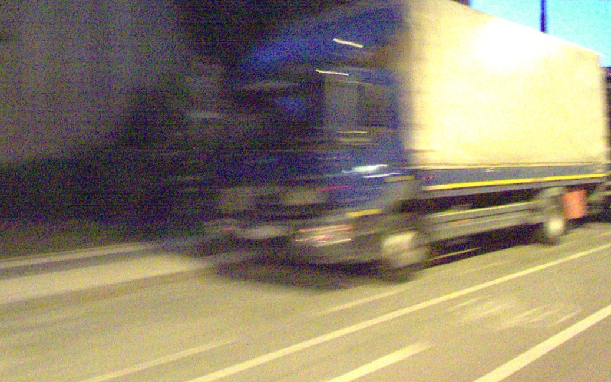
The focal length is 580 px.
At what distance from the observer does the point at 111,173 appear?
12.3 metres

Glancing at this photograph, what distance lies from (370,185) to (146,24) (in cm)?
1070

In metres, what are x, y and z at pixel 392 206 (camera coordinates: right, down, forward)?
(1.15, 0.19, 8.26)

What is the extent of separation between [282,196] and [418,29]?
2.76 m

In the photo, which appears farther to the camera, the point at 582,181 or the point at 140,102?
the point at 140,102

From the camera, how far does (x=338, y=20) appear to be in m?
7.73

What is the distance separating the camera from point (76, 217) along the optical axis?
12.7 meters

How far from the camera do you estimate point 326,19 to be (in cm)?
796

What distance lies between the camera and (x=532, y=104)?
1021cm

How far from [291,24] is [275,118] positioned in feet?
4.92

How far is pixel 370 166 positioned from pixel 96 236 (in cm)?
597

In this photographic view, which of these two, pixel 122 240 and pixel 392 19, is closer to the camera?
pixel 392 19

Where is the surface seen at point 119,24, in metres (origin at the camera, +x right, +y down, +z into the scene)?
(-4.95, -4.27, 14.85)

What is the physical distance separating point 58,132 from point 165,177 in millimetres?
2986

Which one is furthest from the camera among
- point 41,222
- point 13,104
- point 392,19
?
point 13,104

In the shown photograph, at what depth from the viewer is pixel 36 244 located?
30.6 feet

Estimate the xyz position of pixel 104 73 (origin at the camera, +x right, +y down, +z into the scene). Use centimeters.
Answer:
(-524, -295, 1458)

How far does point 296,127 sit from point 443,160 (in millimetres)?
2163

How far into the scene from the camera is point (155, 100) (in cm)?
1469

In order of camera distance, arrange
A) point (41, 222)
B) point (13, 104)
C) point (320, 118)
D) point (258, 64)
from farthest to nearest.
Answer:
point (13, 104)
point (41, 222)
point (320, 118)
point (258, 64)

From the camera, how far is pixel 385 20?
7421 millimetres

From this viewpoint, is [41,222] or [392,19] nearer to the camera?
[392,19]

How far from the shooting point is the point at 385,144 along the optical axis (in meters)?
7.35
